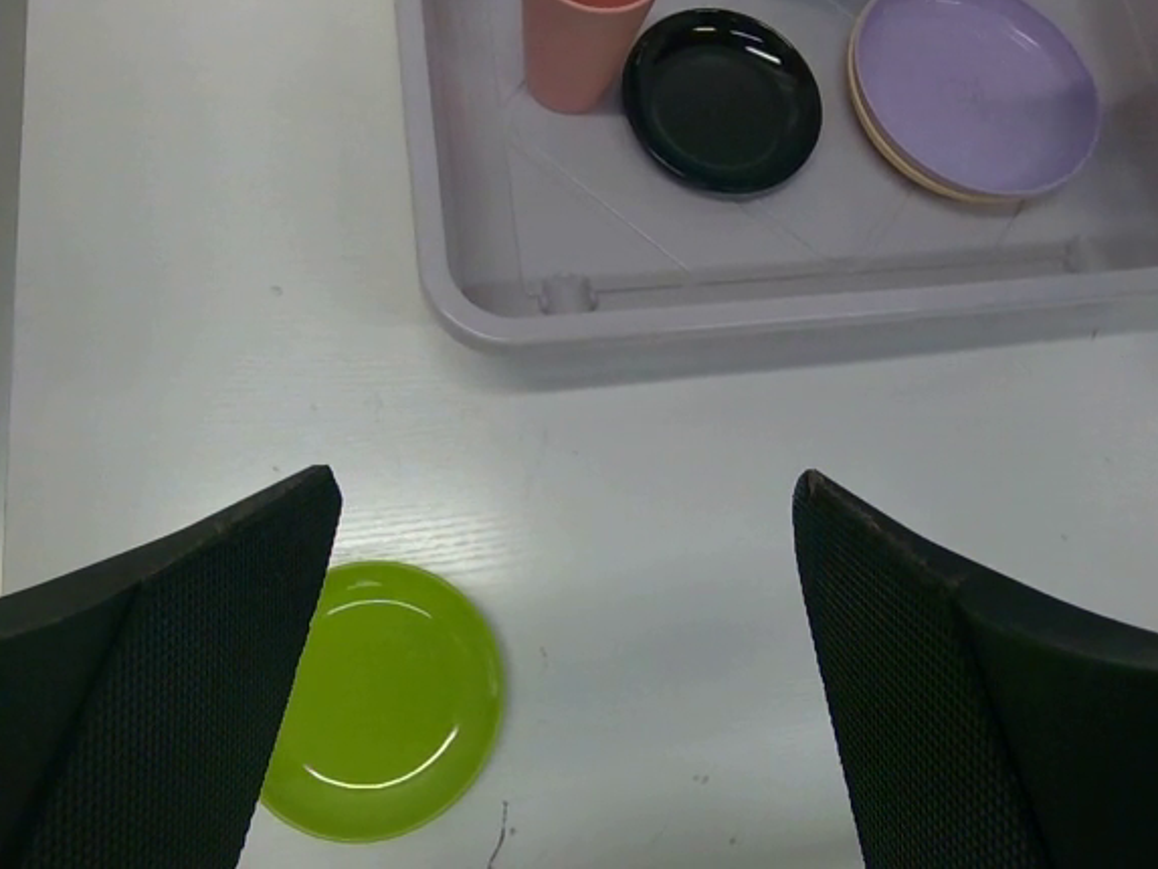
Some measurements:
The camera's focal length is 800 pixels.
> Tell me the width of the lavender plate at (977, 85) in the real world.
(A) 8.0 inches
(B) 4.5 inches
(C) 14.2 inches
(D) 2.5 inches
(A) 8.0 inches
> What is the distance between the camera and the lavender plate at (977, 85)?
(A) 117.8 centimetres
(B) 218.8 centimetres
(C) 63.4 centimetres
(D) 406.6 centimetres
(C) 63.4 centimetres
